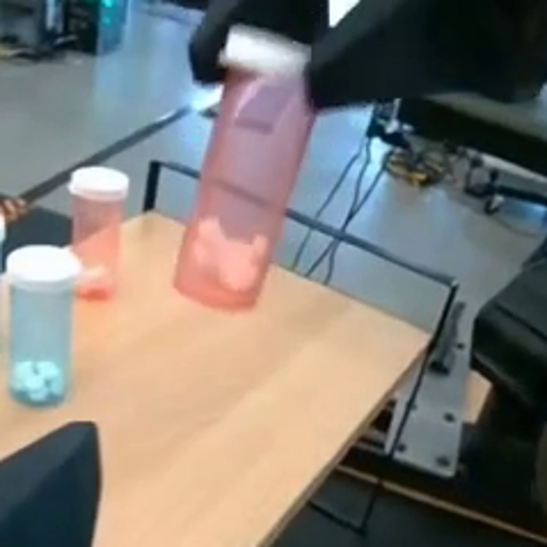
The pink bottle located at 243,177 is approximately 0.9 inches in width.
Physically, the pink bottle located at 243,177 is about 2.7 inches in length.
